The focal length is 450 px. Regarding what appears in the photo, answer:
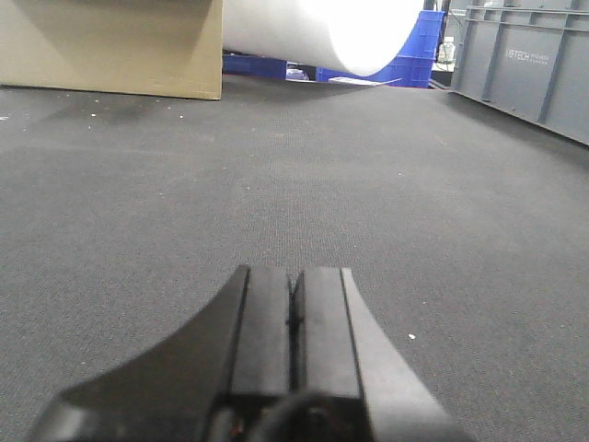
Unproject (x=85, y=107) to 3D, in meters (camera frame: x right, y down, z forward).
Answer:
(-0.362, -0.170, 0.840)

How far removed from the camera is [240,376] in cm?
7.3

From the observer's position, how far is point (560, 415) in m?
0.266

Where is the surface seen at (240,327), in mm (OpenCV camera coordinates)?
(-8, 24, 86)

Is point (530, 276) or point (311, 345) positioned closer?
point (311, 345)

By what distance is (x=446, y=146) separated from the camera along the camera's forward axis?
781 millimetres

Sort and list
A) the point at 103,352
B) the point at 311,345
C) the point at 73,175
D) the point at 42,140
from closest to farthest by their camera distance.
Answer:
1. the point at 311,345
2. the point at 103,352
3. the point at 73,175
4. the point at 42,140

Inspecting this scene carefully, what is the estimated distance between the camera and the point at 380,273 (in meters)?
0.393

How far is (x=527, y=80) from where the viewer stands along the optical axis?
964 millimetres

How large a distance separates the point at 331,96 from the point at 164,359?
3.525 ft

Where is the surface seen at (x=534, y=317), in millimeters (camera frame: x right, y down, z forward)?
(192, 89, 352)

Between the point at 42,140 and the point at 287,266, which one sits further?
the point at 42,140

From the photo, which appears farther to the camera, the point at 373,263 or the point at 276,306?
the point at 373,263

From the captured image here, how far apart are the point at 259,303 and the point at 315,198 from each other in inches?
17.17

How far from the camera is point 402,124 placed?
0.897 m

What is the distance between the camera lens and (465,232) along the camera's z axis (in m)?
0.478

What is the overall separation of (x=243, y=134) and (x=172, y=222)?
1.104 feet

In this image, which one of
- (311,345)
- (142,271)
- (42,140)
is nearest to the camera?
(311,345)

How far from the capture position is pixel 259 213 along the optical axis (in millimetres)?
484

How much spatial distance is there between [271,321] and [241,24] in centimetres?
113.1

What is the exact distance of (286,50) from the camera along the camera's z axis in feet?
3.635

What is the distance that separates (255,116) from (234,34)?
1.285 ft

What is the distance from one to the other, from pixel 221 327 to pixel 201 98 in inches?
36.52
